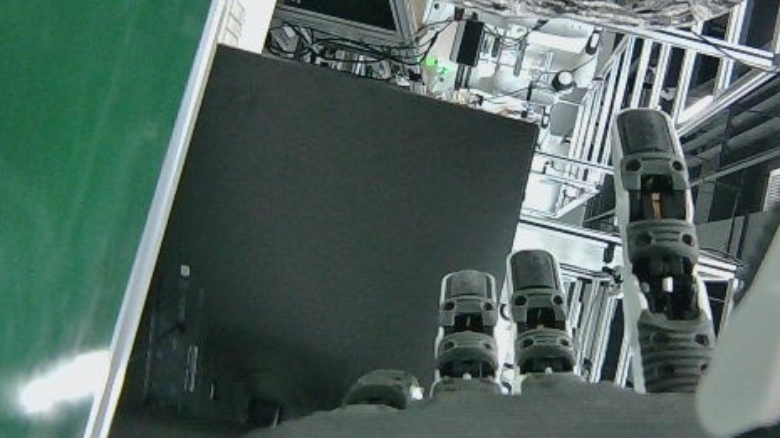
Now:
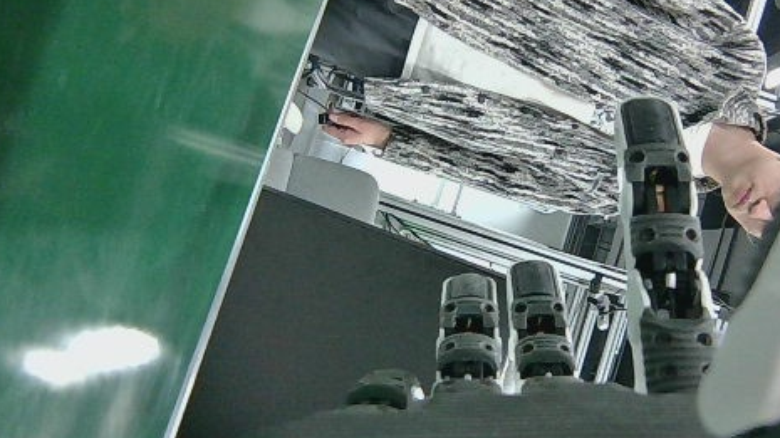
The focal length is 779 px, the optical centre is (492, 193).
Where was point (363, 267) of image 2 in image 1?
[371, 117]
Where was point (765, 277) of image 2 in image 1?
on the gripper
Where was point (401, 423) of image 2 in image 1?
on the gripper
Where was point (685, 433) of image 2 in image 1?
on the gripper
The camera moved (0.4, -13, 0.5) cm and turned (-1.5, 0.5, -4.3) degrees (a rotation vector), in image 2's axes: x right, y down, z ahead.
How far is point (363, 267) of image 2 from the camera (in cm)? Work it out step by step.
In image 1: (371, 117)
Lens distortion: small
Corrected for the turn = (371, 117) rotated by (1.5, -0.5, 4.3) degrees = (370, 87)
Parallax in y = 87 − 267 = -180 px
Pixels from centre = 87 − 193 = -106 px
Depth = (focal length × move down − pixels from centre × move ahead) ÷ parallax = (779 × (-13) − (-106) × 0.5) ÷ (-180) = (-10127 − (-53)) ÷ (-180) = -10074 ÷ (-180) = 56.0 cm
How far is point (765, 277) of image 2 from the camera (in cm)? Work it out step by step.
In image 1: it moves with the camera, so can't triangulate
Depth by eye ≈ 8.3 cm
